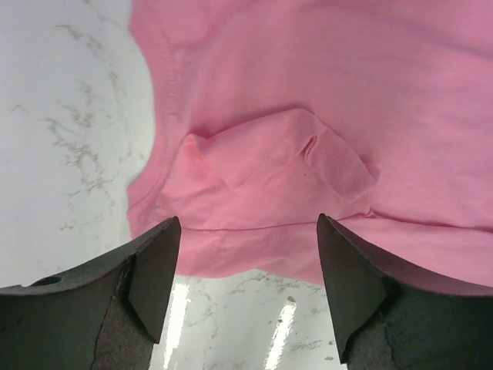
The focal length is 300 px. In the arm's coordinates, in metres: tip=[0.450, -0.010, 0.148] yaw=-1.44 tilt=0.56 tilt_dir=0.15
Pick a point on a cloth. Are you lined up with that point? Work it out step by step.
Cloth: at (347, 109)
Spot straight below the gripper: (250, 159)
Error right in the picture: about 0.085 m
Error up in the picture: about 0.044 m
Picture right, in the arm's axes = (cos(yaw), sin(yaw)) = (cos(-1.44), sin(-1.44)) = (0.130, -0.991)
Picture up, in the arm's axes = (-sin(yaw), cos(yaw)) = (0.991, 0.130)
Move = error right * picture right + error up * picture up = 0.085 * (0.130, -0.991) + 0.044 * (0.991, 0.130) = (0.055, -0.079) m
Goal = tip + move = (0.450, -0.010) + (0.055, -0.079) = (0.505, -0.089) m
Length of the move = sqrt(0.055^2 + (-0.079)^2) = 0.096 m
Lined up (within 0.02 m)? 0.096 >= 0.02, so no
